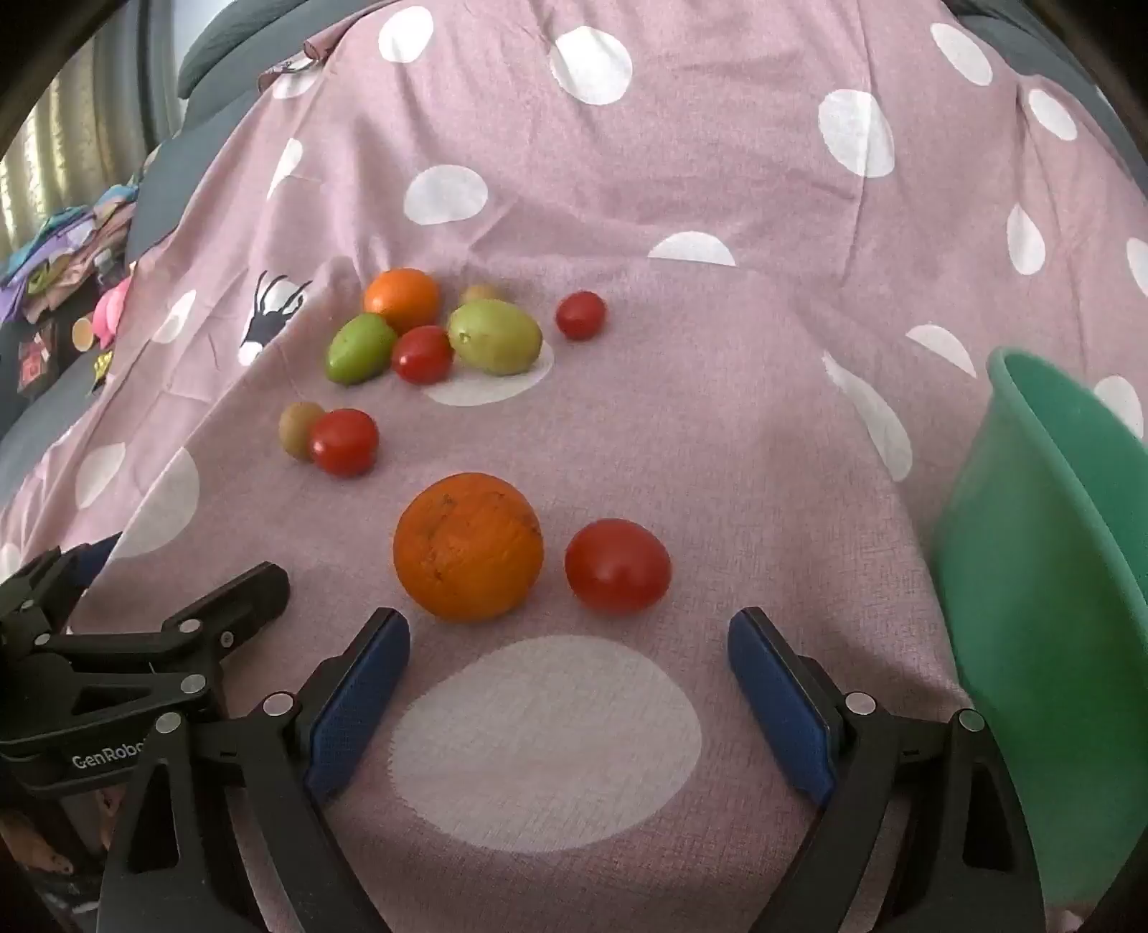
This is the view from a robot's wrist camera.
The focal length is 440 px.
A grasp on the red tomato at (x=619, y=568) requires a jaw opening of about 0.028 metres.
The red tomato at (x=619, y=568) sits 0.110 metres from the camera.
